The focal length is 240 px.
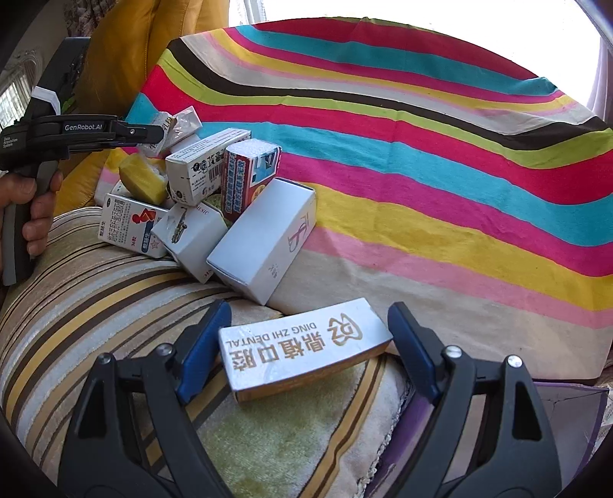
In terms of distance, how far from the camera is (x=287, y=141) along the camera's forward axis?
0.911 ft

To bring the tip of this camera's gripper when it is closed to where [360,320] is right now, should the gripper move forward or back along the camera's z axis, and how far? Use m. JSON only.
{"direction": "back", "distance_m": 0.020}

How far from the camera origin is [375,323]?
109 mm

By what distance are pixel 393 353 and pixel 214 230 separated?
147 millimetres

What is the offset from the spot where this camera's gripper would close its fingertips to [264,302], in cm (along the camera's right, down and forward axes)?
(-3.3, 0.8, 3.0)

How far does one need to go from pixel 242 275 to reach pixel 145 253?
0.102m

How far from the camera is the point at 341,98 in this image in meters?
0.352

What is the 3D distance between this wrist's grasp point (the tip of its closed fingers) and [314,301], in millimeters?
34

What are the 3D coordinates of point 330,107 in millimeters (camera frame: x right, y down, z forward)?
(31, -206, 331)

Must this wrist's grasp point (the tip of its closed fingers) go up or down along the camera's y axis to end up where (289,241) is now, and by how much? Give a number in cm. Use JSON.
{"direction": "up", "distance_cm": 3.4}

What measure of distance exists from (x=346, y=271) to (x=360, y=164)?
0.413 feet

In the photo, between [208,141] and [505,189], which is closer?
[208,141]

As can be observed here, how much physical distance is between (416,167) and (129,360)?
11.16 inches

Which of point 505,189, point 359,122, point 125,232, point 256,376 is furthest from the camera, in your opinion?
point 359,122

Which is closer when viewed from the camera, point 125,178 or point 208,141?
point 208,141

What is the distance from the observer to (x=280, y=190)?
16.9 centimetres

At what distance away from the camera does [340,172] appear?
0.775 feet

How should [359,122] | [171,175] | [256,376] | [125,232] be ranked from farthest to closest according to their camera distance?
[359,122]
[125,232]
[171,175]
[256,376]

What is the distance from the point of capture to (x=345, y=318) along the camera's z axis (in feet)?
0.358

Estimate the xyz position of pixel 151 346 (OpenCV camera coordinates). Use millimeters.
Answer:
(-79, 53, 88)

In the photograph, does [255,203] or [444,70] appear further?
[444,70]

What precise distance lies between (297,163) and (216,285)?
0.156m

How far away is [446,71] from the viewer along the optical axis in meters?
0.368

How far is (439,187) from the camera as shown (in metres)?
0.216

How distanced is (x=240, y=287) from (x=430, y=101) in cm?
45.2

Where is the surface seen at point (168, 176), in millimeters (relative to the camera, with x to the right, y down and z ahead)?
(-96, -42, 135)

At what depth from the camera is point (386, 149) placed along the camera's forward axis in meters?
0.255
